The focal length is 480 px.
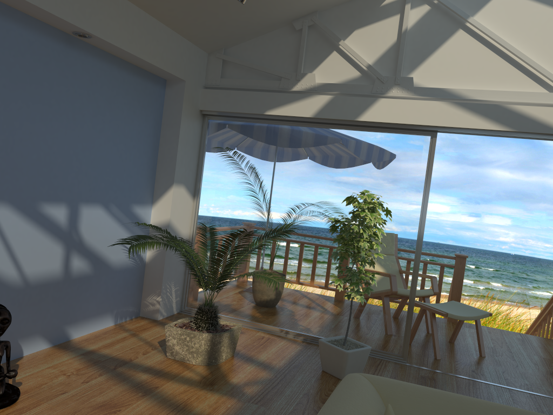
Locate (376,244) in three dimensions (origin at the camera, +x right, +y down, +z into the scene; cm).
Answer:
(73, 27, 352)

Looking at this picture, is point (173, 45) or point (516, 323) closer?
point (173, 45)

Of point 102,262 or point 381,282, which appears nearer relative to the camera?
point 102,262

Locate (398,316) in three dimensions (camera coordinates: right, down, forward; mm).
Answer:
(1050, 938, 4110)

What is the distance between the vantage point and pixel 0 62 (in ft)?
9.17

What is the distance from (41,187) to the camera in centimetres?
320

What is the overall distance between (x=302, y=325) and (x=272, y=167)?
148cm

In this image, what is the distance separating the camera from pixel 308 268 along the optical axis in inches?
172

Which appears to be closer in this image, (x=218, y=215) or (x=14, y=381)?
(x=14, y=381)

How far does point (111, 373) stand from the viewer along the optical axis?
3140 millimetres

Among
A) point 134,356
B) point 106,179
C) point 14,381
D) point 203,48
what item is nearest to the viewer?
point 14,381

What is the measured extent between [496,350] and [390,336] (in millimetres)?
1410

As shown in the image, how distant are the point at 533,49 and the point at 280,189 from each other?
7.74ft

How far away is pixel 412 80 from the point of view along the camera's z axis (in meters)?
4.01

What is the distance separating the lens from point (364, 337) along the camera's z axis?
166 inches

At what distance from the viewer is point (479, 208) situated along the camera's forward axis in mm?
9950

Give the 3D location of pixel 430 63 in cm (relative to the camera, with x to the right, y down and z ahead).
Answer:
(129, -121, 402)

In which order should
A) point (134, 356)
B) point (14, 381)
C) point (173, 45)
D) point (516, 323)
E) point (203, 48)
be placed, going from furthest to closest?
1. point (516, 323)
2. point (203, 48)
3. point (173, 45)
4. point (134, 356)
5. point (14, 381)

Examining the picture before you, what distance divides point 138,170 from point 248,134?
109 cm

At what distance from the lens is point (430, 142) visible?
4020 mm

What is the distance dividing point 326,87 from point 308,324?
2144 mm

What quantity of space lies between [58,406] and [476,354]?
367cm

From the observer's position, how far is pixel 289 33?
4.43 m
